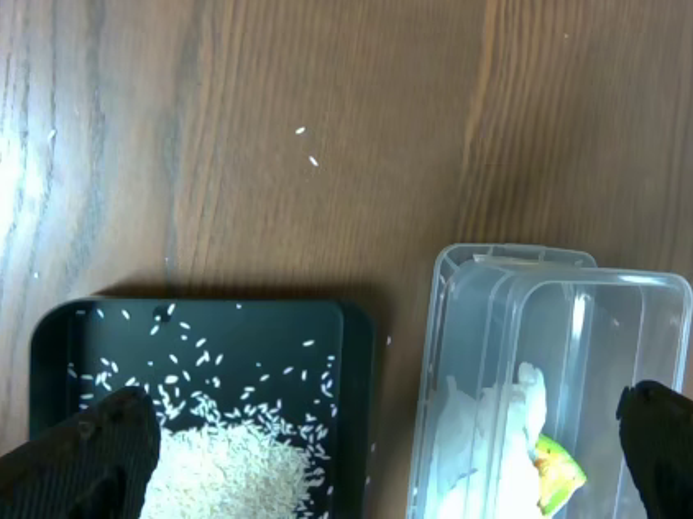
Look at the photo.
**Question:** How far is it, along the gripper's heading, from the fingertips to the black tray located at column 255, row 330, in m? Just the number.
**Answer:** 0.211

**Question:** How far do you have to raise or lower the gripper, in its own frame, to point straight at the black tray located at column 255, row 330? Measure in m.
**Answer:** 0.143 down

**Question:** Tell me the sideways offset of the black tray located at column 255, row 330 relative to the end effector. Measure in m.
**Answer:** 0.084 to the left

